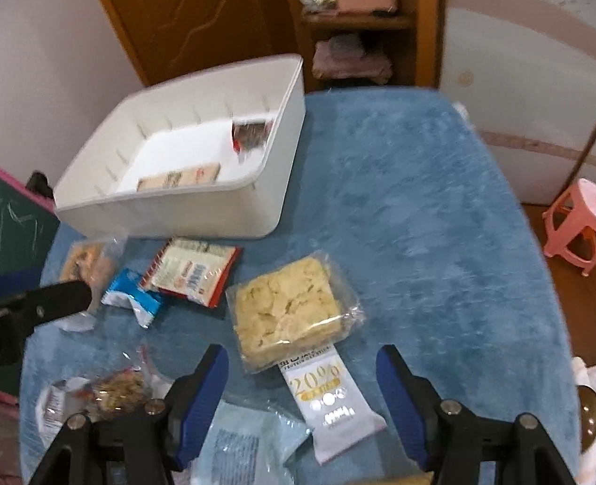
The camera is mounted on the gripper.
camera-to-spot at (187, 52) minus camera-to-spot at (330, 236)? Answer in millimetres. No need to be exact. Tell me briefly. Roughly 887 mm farther from the camera.
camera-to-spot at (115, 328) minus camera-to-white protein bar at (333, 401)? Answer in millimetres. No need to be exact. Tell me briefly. Roughly 83 mm farther from the camera.
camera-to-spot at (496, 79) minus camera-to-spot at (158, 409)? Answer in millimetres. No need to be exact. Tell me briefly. Roughly 529 mm farther from the camera.
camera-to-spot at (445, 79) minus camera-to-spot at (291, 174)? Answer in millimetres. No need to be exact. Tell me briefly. Roughly 327 mm farther from the camera.
